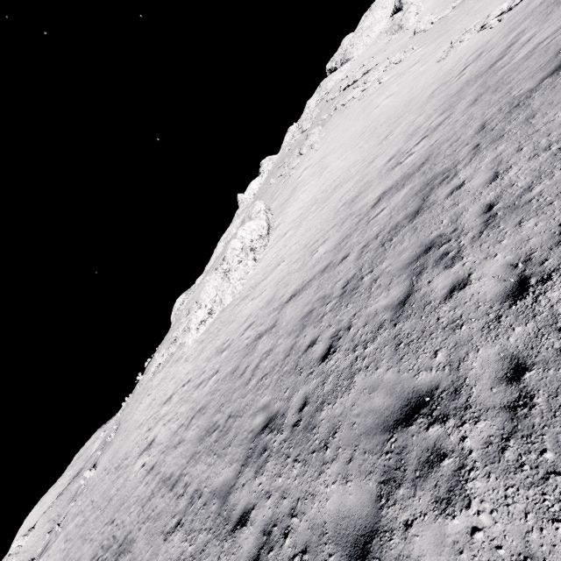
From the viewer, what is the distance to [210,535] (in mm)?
5805

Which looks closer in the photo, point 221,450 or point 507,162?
point 507,162

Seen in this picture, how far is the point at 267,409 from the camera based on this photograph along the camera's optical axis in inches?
293

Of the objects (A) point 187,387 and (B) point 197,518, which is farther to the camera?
(A) point 187,387

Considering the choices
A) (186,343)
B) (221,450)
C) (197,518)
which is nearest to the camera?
(197,518)

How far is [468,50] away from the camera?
18.6 meters

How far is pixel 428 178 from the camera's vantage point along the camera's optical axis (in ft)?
32.3

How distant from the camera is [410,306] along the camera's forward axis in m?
5.67

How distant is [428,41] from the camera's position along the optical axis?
27094 mm

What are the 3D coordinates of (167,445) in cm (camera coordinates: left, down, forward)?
(507, 744, 1262)

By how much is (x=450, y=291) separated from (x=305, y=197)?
64.4 feet

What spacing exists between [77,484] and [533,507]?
336 feet

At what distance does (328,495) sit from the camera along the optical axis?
161 inches

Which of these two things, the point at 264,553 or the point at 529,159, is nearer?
the point at 264,553

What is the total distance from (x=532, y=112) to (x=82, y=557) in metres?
22.8

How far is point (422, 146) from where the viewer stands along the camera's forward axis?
13.0 metres

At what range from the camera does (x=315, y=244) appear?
49.9ft

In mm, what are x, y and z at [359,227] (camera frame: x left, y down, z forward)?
(-3339, -2232, 11805)

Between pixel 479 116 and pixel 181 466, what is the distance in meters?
16.7

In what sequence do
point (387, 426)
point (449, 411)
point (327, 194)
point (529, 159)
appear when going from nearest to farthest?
point (449, 411) → point (387, 426) → point (529, 159) → point (327, 194)

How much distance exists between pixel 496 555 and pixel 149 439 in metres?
17.3

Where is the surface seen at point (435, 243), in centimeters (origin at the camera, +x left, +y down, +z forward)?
(-363, -87, 657)

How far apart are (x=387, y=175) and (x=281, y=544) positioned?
1423 cm
